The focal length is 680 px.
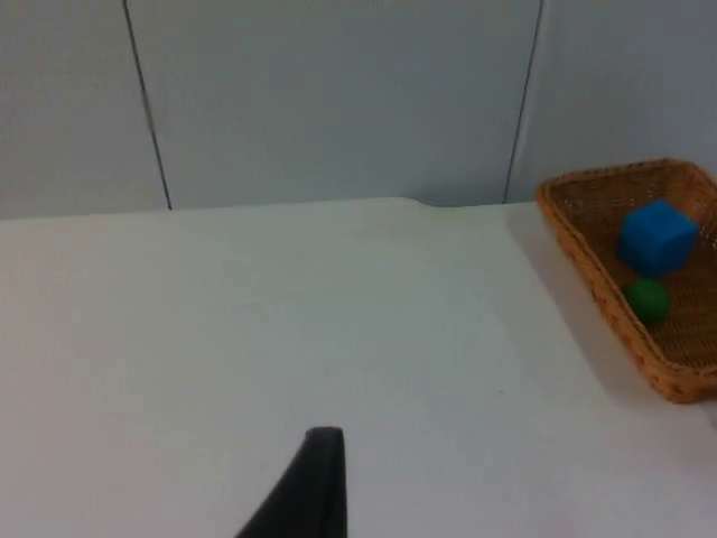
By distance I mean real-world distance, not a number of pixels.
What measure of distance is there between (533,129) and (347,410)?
1.320 feet

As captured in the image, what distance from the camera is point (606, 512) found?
20.16 inches

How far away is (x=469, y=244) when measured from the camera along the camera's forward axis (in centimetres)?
75.2

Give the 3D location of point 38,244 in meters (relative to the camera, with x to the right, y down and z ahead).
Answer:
(-0.342, -0.038, 0.731)

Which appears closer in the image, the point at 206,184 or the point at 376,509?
the point at 376,509

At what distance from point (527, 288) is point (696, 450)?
0.22m

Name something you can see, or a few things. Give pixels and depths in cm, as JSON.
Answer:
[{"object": "green ball", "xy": [645, 300], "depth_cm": 62.2}, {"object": "blue cube", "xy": [655, 237], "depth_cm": 65.9}]

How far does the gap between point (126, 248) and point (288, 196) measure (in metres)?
0.19

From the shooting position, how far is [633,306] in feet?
2.06

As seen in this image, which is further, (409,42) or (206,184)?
(206,184)

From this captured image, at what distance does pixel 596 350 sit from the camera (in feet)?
2.09

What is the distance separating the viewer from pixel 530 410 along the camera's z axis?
582 millimetres

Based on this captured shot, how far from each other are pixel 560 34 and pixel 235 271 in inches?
16.15

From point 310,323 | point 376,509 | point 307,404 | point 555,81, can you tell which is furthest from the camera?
point 555,81

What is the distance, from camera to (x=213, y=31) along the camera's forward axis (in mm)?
654

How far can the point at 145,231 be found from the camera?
753mm

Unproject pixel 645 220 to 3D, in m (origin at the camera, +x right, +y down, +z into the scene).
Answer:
(0.276, -0.060, 0.676)

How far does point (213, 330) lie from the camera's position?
643mm
